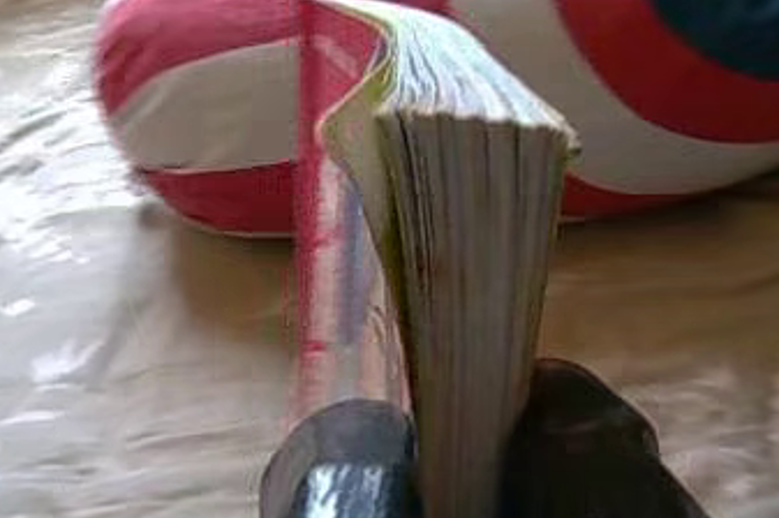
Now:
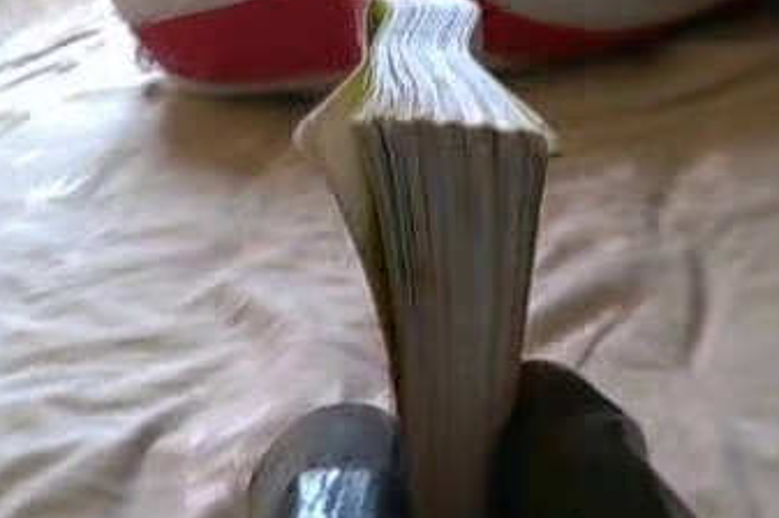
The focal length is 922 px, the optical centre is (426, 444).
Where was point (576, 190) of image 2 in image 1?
[677, 401]
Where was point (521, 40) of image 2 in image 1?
[588, 206]
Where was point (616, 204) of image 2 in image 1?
[723, 423]
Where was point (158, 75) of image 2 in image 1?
[155, 200]
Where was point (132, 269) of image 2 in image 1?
[188, 491]
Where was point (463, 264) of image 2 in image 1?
moved
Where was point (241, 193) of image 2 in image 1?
[288, 380]
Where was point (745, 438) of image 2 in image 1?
out of view
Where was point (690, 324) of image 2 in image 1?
out of view
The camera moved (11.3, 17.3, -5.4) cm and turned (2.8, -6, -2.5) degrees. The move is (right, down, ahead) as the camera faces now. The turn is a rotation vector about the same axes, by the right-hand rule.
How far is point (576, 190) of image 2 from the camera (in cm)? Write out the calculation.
In image 1: (677, 401)
Lens distortion: small
With the camera's turn undone = (677, 401) rotated by (-2.8, 6, 2.5) degrees = (785, 459)
Disparity in y = 459 − 190 = 269 px
Pixels from centre = 459 − 444 = 15 px
Depth = (focal length × move down − pixels from centre × move ahead) ÷ disparity = (922 × 17.3 − 15 × (-5.4)) ÷ 269 = (15950.6 − (-81)) ÷ 269 = 16031.6 ÷ 269 = 59.6 cm
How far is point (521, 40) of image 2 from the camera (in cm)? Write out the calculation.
In image 1: (588, 206)
Lens distortion: small
With the camera's turn undone = (588, 206) rotated by (-2.8, 6, 2.5) degrees = (697, 258)
Disparity in y = 258 − 40 = 218 px
Pixels from centre = 258 − 444 = -186 px
Depth = (focal length × move down − pixels from centre × move ahead) ÷ disparity = (922 × 17.3 − (-186) × (-5.4)) ÷ 218 = (15950.6 − 1004.4) ÷ 218 = 14946.2 ÷ 218 = 68.6 cm
